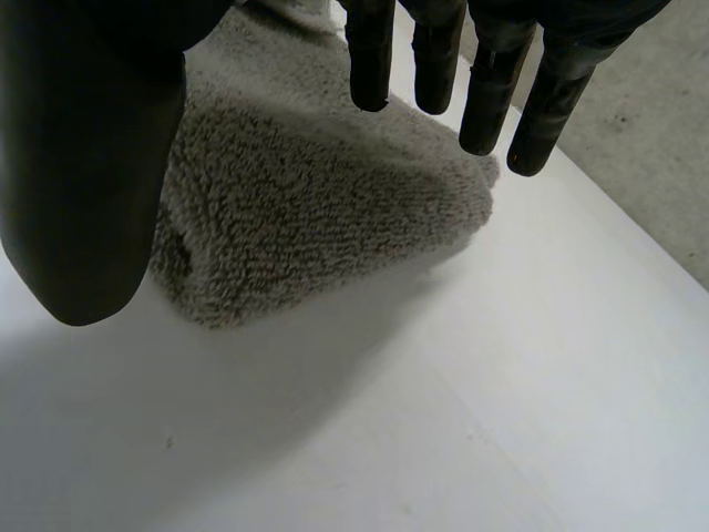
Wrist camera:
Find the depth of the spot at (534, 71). 61.1 centimeters
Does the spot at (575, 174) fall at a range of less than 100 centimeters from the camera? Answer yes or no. Yes
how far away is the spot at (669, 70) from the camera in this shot 52.6 centimeters
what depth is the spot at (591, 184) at 58.5 centimeters
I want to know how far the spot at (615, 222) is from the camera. 54.2 centimeters
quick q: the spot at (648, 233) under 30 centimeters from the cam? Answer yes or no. No
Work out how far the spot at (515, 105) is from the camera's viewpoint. 63.6 centimeters
